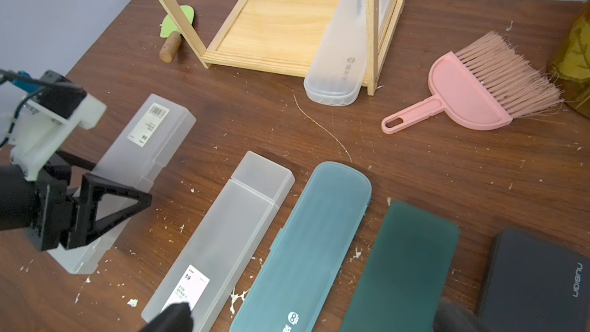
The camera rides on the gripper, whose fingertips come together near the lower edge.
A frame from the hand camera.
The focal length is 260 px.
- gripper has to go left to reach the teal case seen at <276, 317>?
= Yes.
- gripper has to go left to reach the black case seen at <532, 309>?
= No.
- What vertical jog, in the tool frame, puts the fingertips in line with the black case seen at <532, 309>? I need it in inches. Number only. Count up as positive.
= -4.3
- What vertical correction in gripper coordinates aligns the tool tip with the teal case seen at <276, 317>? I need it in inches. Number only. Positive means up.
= -6.2
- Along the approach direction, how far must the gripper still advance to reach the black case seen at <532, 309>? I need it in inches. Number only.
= 3.5
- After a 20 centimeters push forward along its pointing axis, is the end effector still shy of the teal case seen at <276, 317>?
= No.
